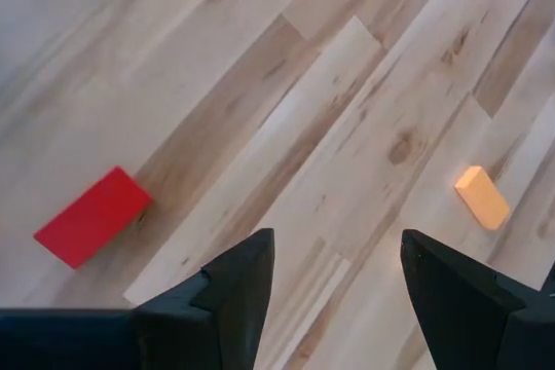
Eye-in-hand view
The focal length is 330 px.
By how much, and which way, is the red bar off to the side of the gripper? (in mm)
Roughly 144 mm to the left for the red bar.
How far in front of the end effector tip, along its axis, is the red bar? (in mm)
Roughly 84 mm.
